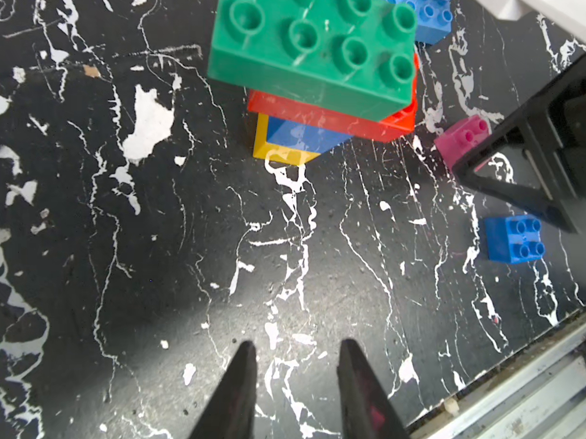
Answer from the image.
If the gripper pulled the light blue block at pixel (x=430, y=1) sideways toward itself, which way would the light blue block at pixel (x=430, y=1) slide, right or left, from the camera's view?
Left
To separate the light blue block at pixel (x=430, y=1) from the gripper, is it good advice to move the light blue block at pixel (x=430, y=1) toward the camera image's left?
No
